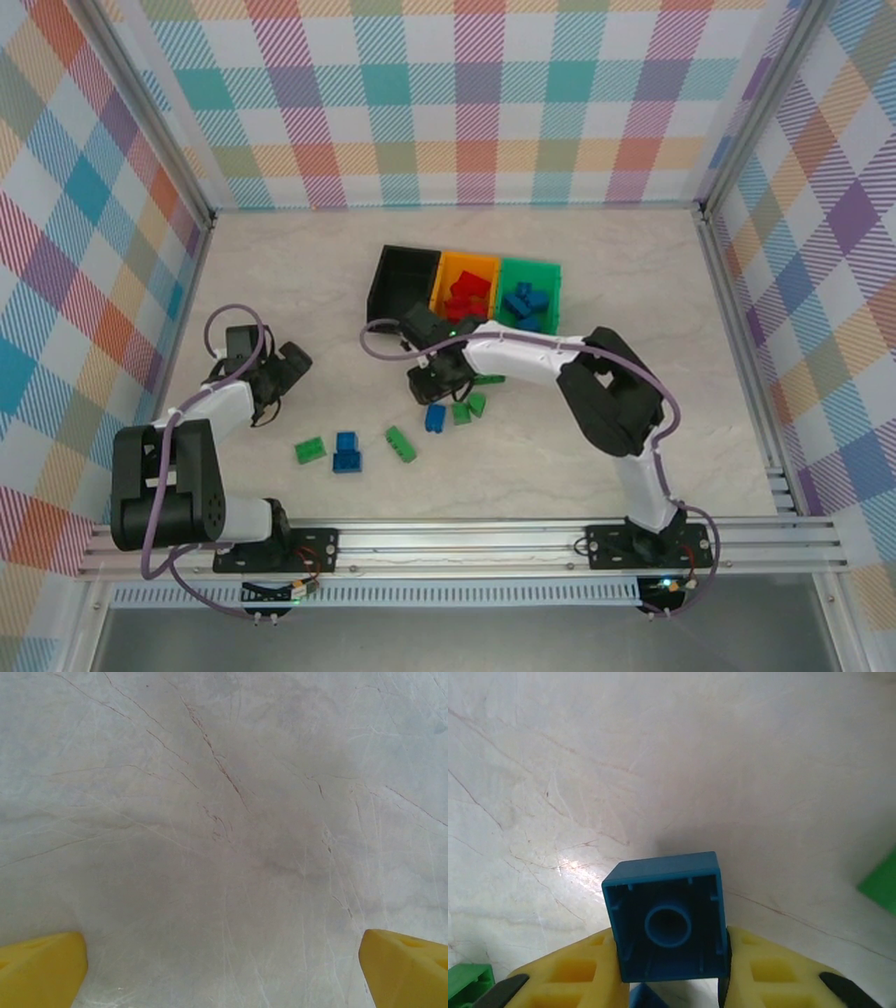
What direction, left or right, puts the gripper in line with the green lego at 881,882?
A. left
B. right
B
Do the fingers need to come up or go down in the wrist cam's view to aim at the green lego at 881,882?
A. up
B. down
A
